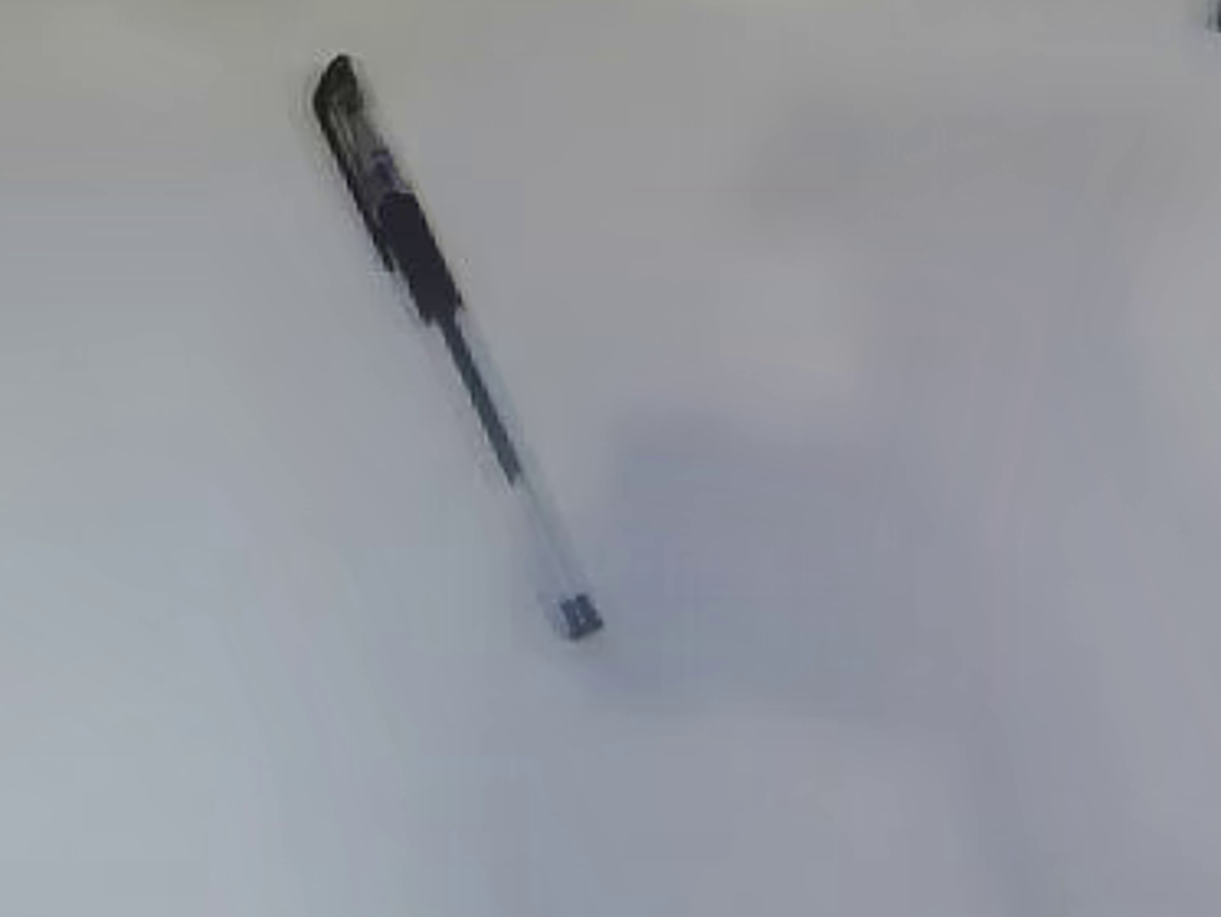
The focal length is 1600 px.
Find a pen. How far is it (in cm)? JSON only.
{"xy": [394, 214], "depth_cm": 37.9}
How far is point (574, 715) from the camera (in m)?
0.365
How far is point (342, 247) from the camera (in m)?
0.383
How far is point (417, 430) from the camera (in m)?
0.376
